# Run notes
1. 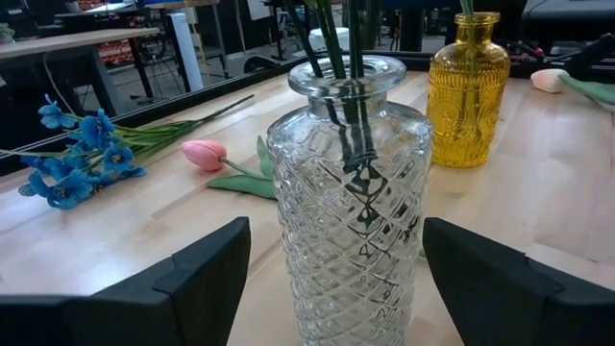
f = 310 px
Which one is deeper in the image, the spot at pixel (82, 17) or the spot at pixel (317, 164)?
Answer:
the spot at pixel (82, 17)
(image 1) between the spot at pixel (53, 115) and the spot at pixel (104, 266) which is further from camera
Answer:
the spot at pixel (53, 115)
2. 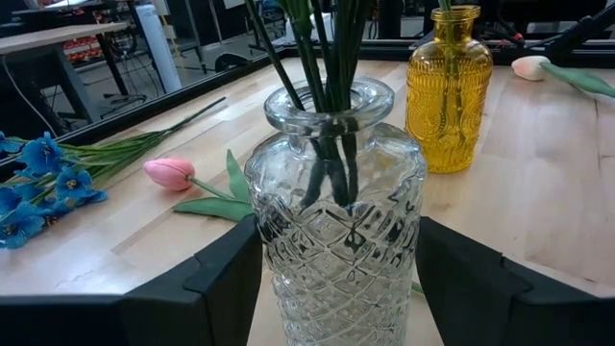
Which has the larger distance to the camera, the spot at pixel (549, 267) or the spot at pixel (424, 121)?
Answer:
the spot at pixel (424, 121)
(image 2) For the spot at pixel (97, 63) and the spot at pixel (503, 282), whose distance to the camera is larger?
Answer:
the spot at pixel (97, 63)
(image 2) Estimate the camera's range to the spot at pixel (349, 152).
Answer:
roughly 0.083 meters
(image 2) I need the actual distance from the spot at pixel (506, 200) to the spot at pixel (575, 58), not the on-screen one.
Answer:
roughly 0.373 meters
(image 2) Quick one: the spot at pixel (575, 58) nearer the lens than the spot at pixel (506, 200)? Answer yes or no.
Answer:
no
